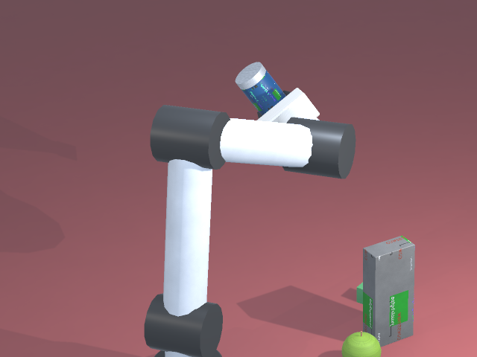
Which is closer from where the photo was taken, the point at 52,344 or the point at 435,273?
the point at 52,344

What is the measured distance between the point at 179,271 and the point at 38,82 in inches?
61.26

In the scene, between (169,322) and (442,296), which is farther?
(442,296)

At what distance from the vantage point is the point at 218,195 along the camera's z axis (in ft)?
9.16

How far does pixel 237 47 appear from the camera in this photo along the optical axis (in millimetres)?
3649

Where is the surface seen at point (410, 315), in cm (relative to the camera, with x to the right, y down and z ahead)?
(31.6, 25.3, 222.7)

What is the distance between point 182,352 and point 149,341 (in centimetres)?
6.1

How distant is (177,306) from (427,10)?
6.779 ft

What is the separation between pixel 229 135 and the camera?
79.78 inches

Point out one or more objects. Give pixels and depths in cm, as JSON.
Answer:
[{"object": "box", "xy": [389, 290], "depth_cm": 217.6}]

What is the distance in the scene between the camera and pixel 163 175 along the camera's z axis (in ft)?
9.51

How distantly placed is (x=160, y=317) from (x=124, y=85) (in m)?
1.44

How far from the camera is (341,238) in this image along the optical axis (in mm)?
2588

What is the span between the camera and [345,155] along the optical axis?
2.11 meters

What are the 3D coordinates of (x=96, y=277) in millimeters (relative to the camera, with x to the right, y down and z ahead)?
(-292, 203, 2493)

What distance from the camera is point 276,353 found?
2.22 m

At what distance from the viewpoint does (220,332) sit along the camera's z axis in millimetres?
2138

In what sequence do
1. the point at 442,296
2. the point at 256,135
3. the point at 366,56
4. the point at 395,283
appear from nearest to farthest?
the point at 256,135
the point at 395,283
the point at 442,296
the point at 366,56
